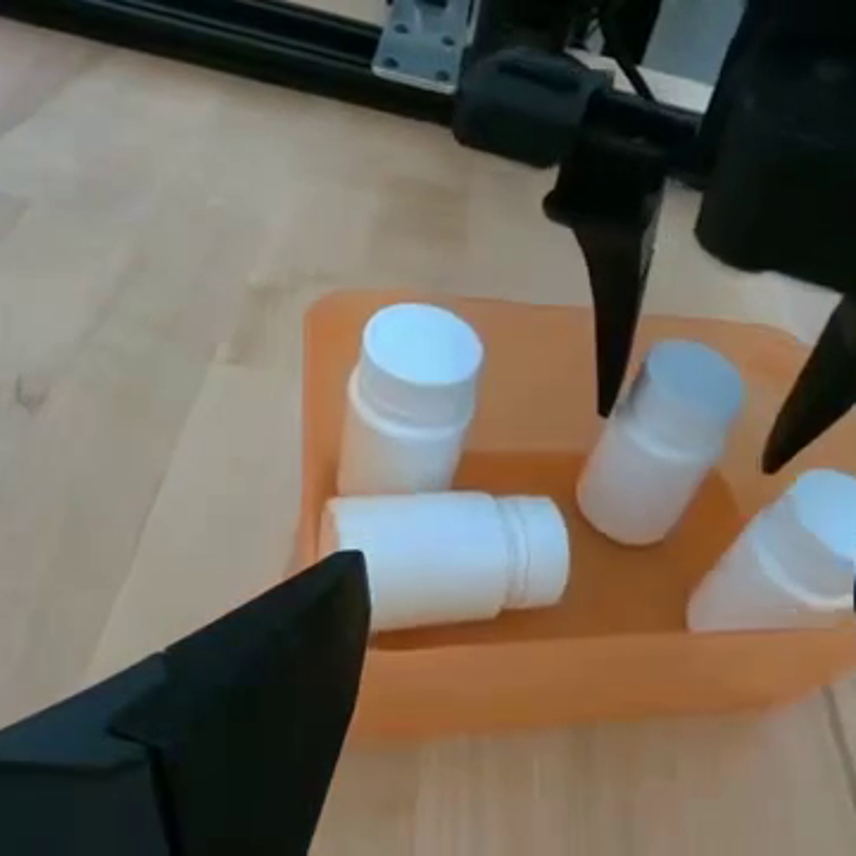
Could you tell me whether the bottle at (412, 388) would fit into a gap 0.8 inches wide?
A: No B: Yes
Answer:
A
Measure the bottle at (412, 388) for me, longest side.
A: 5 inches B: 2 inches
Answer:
B
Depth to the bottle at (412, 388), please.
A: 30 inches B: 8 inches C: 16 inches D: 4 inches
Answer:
B
